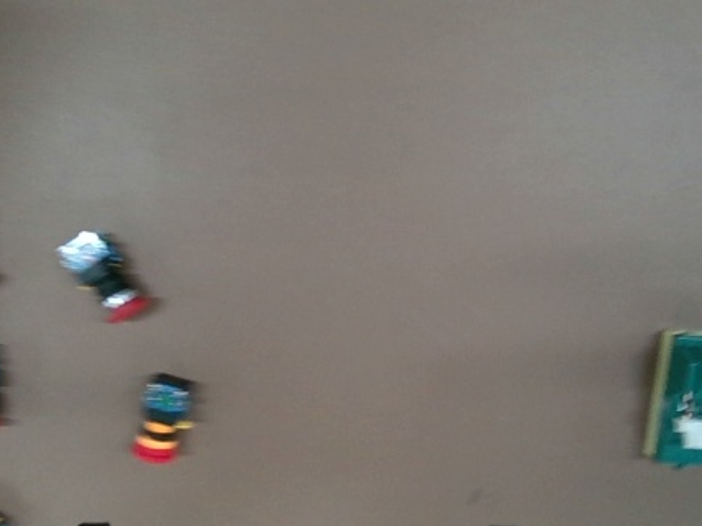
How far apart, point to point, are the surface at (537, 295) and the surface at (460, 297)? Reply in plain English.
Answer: I get 70 mm.
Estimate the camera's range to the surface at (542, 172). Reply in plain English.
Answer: It's roughly 567 mm from the lens.
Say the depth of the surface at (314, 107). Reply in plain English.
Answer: Approximately 555 mm.
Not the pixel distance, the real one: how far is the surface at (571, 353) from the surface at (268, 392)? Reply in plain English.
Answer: Around 283 mm.
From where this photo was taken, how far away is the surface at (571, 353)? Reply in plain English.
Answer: Close to 586 mm.
